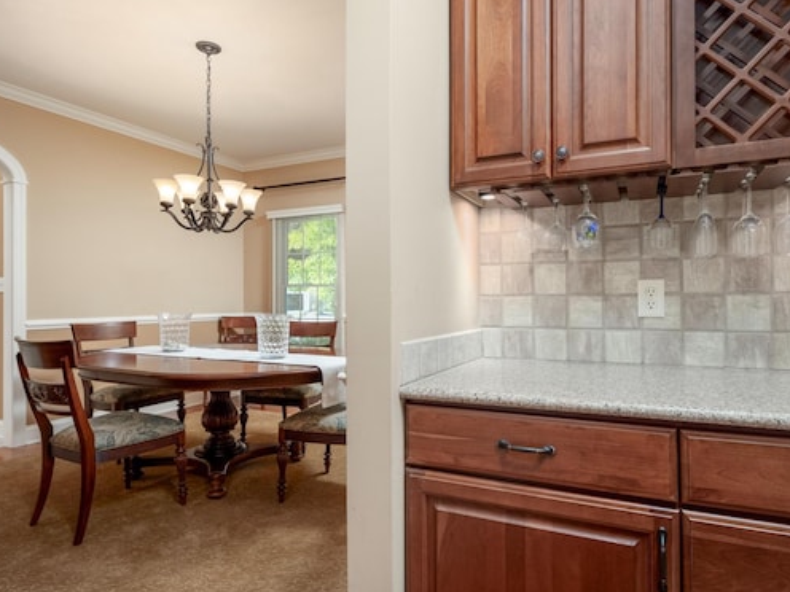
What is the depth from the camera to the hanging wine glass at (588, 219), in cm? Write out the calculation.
Edge pixels: (586, 184), (585, 248)
True span across the line of sight ≈ 19.8 cm
Apparent span = √((586 - 585)² + (248 - 184)²) = 64 px
Focal length ≈ 490 px
Distance = focal length × true span / apparent span = 490 × 19.8 / 64 = 151.6 cm
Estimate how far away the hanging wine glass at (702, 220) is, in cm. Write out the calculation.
Edge pixels: (703, 172), (703, 258)
True span across the line of sight ≈ 25.4 cm
Apparent span = 258 - 172 = 86 px
Distance = focal length × true span / apparent span = 490 × 25.4 / 86 = 144.7 cm
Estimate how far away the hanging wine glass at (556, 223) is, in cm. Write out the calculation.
Edge pixels: (553, 195), (553, 251)
True span across the line of sight ≈ 19.4 cm
Apparent span = 251 - 195 = 56 px
Distance = focal length × true span / apparent span = 490 × 19.4 / 56 = 169.8 cm
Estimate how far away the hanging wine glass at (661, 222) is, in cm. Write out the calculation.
Edge pixels: (660, 174), (660, 252)
True span across the line of sight ≈ 24.9 cm
Apparent span = 252 - 174 = 78 px
Distance = focal length × true span / apparent span = 490 × 24.9 / 78 = 156.4 cm
